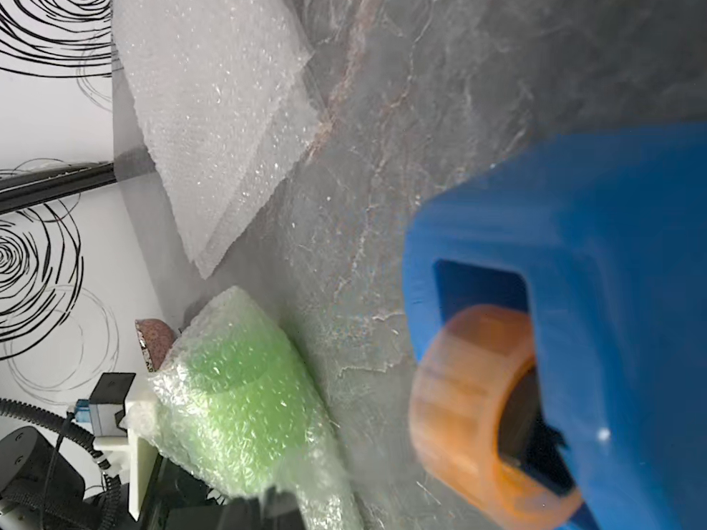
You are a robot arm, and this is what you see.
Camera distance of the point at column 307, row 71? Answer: 21.6 centimeters.
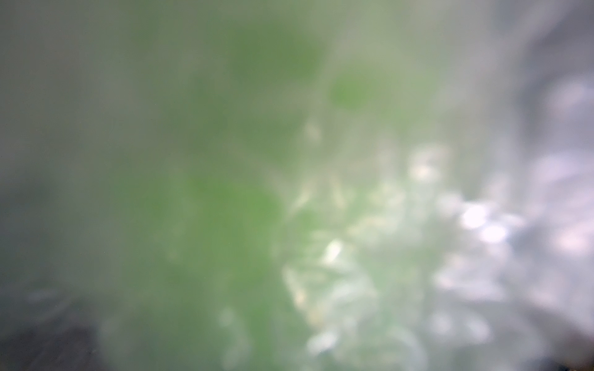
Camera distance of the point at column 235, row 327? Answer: 5.8 centimeters.
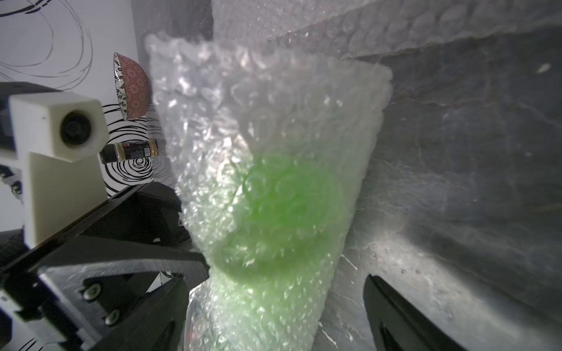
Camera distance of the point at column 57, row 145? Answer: 10.2 centimeters.
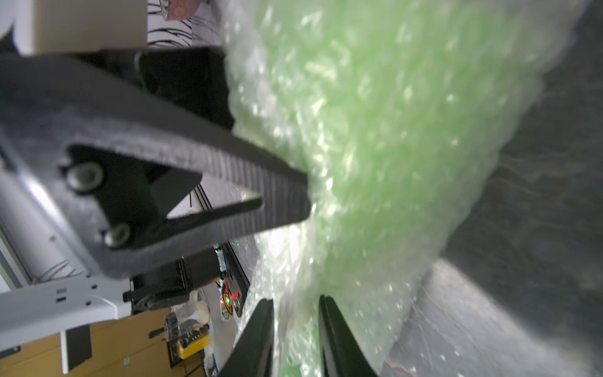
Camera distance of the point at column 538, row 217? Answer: 7.5 centimeters.
